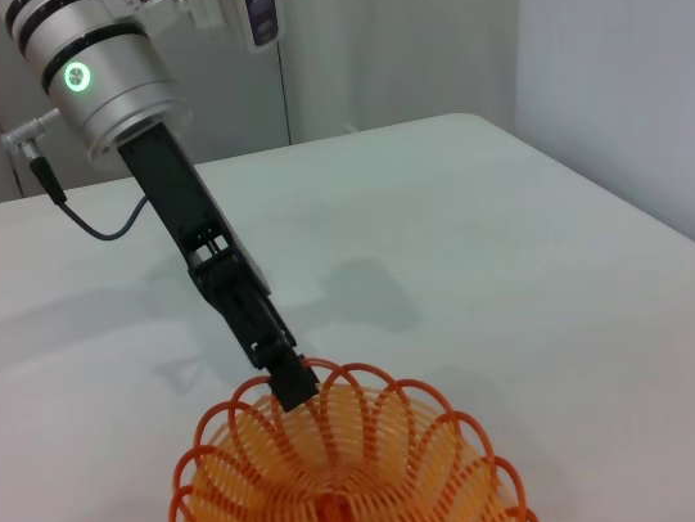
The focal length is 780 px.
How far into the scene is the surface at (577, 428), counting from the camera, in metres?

Somewhere near 0.431 metres.

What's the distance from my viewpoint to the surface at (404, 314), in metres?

The surface at (404, 314) sits about 0.531 metres away.

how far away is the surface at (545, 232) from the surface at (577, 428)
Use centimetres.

Just about 22.4 centimetres.

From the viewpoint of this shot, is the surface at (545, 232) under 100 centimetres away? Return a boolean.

true

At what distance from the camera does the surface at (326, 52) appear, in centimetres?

Looks like 164.2 centimetres.

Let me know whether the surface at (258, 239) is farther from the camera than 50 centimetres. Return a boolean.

true

